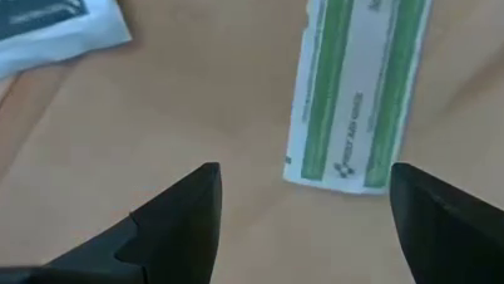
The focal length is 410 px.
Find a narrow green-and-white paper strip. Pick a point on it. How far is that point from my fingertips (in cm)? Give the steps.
Where the fingertips would meet: pixel (311, 185), depth ≈ 11.0 cm
Narrow green-and-white paper strip: pixel (371, 40), depth ≈ 11.6 cm
Forward = object depth - fingertip depth = 11.6 - 11.0 = 0.6 cm
Right of the fingertips ≈ 1.8 cm
Down from the fingertips ≈ -4.0 cm
Total distance = sqrt(forward^2 + right^2 + down^2) = sqrt(0.6^2 + 1.8^2 + (-4.0)^2) = 4.4 cm
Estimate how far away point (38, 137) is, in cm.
12.8
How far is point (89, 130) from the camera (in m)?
0.127
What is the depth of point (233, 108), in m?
0.124
